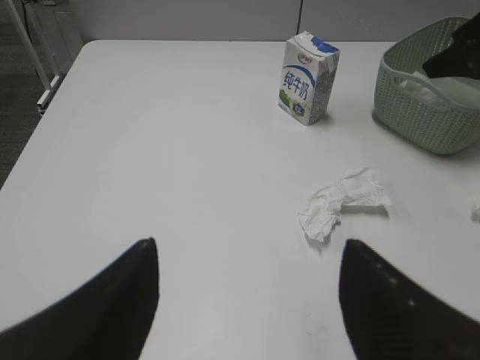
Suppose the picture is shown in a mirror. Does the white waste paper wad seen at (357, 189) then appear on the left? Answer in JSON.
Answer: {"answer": "yes"}
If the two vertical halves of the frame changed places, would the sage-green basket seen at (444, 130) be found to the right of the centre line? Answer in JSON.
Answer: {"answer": "no"}
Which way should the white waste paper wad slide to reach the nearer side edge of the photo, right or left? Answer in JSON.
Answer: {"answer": "right"}
